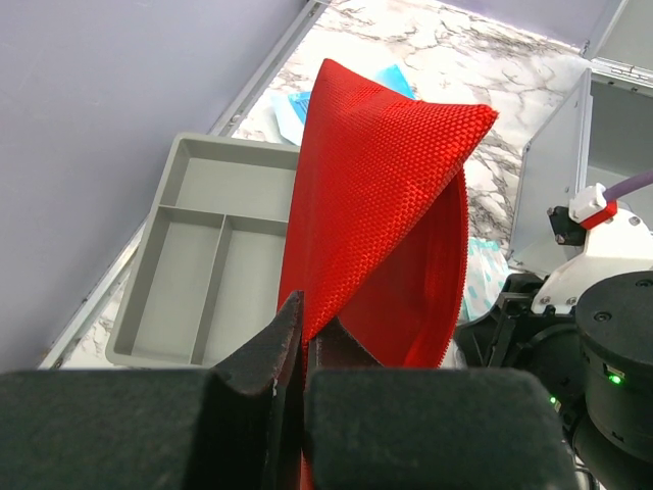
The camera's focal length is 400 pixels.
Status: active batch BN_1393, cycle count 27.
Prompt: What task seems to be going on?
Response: Moving a red fabric item with a gripper.

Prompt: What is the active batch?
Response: The active batch is BN_1393.

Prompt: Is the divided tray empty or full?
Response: Empty.

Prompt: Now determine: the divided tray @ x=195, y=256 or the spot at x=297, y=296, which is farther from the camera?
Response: The divided tray @ x=195, y=256.

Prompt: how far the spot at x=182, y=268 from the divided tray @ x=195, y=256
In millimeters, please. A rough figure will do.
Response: About 17 millimeters.

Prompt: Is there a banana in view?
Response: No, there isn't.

